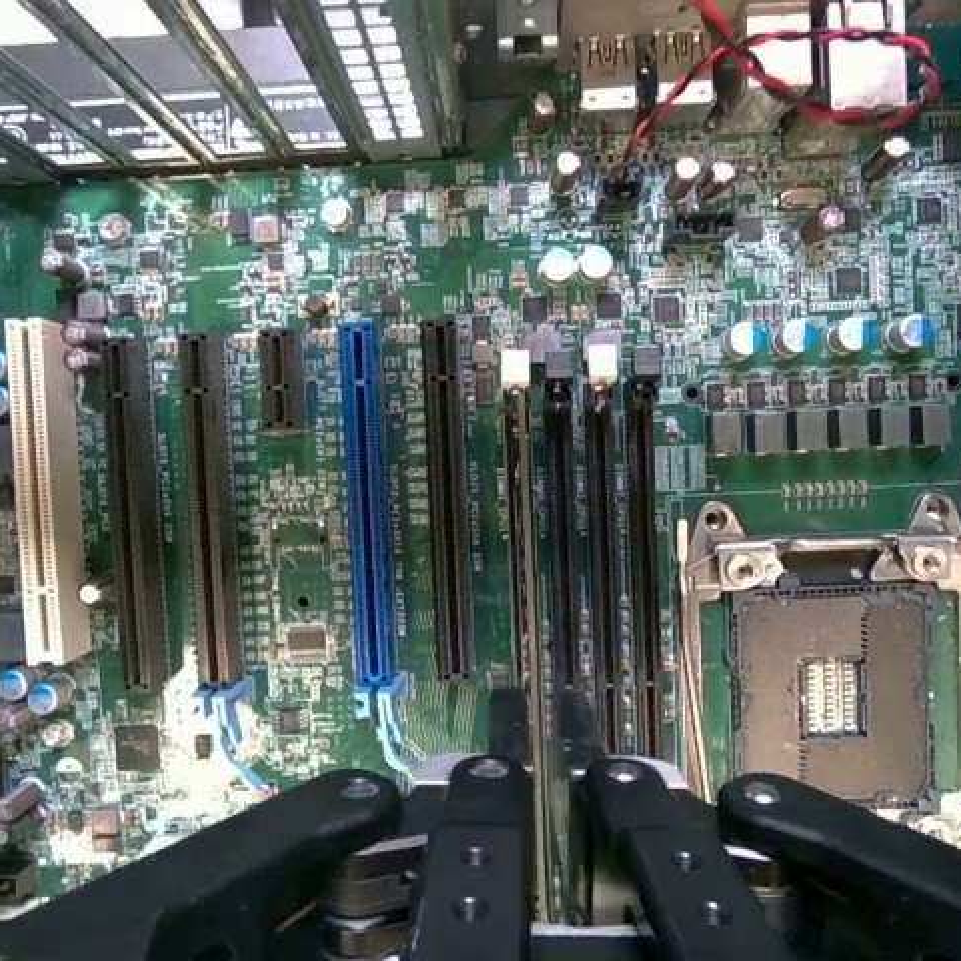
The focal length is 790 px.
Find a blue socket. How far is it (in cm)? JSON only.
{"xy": [363, 503], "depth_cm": 19.6}
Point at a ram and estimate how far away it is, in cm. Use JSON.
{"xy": [523, 541], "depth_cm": 20.0}
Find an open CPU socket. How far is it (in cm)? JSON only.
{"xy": [829, 681], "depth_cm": 19.9}
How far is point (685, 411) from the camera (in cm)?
19.9
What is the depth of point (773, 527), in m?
0.199
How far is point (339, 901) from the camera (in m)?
0.098
